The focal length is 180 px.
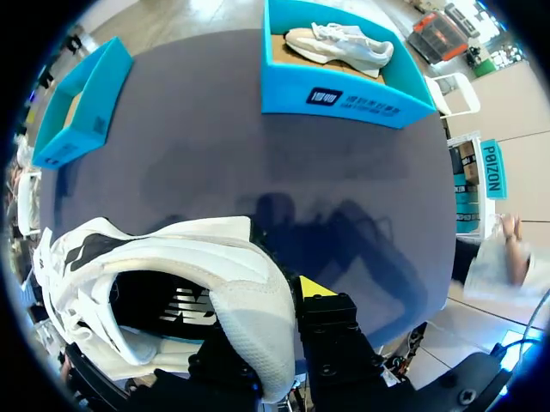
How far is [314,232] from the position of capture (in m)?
0.34

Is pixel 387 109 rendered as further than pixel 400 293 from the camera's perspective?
No

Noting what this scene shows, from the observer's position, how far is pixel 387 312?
38.2 centimetres

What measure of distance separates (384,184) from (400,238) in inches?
5.56

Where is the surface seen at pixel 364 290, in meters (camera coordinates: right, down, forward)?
(0.181, 0.186, 0.366)

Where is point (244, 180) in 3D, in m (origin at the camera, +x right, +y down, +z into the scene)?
(-0.077, -0.055, 0.318)

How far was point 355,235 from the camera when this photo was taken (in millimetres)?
359

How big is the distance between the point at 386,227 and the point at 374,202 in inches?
2.63

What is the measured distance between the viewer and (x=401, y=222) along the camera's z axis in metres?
0.39

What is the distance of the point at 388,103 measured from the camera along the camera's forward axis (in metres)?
0.27

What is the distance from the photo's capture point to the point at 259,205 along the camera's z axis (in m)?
0.32

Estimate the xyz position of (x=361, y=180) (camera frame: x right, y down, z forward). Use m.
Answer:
(0.159, -0.065, 0.362)

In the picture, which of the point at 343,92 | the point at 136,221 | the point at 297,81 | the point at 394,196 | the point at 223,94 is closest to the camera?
the point at 297,81

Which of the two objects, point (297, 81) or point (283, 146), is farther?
point (283, 146)

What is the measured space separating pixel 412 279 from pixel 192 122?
2.194ft

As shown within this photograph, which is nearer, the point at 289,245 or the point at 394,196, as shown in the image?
the point at 289,245

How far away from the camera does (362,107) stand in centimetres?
30.0

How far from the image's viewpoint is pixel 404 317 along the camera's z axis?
398mm

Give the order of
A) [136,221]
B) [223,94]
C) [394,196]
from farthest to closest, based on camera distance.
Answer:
[394,196] > [223,94] > [136,221]

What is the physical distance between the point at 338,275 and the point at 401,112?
38.5 centimetres

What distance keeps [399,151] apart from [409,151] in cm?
4.7

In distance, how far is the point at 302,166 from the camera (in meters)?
0.34

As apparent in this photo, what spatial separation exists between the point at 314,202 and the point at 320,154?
10.0 centimetres
